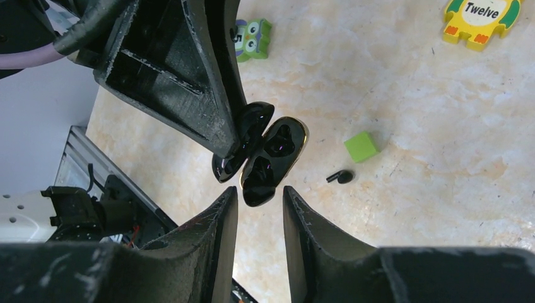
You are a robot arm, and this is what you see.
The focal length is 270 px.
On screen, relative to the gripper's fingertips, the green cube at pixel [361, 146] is higher.
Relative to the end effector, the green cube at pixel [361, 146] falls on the right.
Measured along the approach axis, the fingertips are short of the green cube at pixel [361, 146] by 4.1in.
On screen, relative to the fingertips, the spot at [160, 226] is lower.
